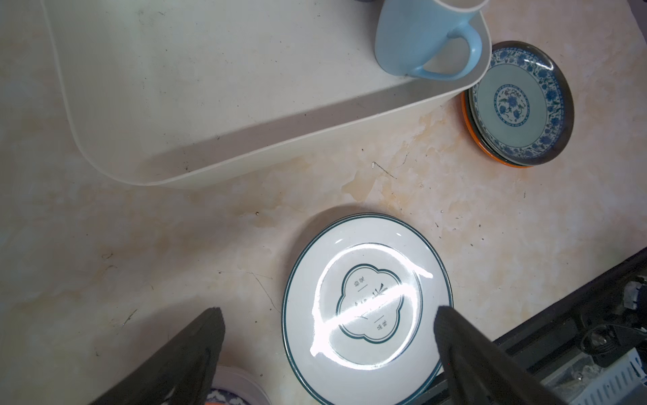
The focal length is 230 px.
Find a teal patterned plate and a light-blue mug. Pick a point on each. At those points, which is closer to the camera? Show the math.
Teal patterned plate: at (520, 99), depth ≈ 29.8 cm
Light-blue mug: at (419, 24), depth ≈ 20.5 cm
Compare the depths: 20.5 < 29.8
Closer to the camera: light-blue mug
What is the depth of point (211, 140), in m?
0.241
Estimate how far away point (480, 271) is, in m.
0.279
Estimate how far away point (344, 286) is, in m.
0.242
